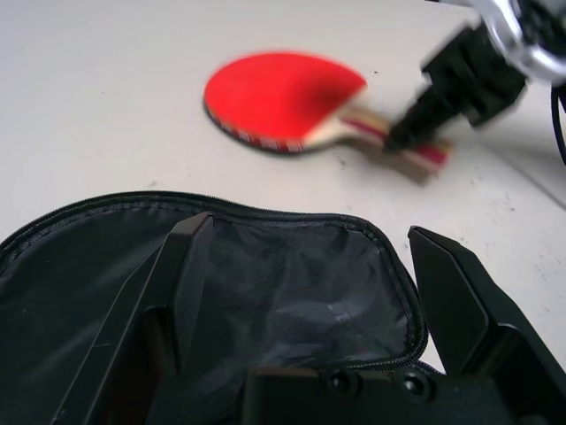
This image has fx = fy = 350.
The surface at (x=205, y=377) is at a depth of 0.20 m.
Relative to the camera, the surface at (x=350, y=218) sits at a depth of 0.26 m.
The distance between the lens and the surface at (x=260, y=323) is 0.22 m.
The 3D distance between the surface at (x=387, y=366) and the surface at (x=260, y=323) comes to 0.08 m.
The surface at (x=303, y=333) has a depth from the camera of 0.22 m.
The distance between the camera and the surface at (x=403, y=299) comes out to 0.23 m.
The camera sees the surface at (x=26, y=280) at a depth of 0.23 m.
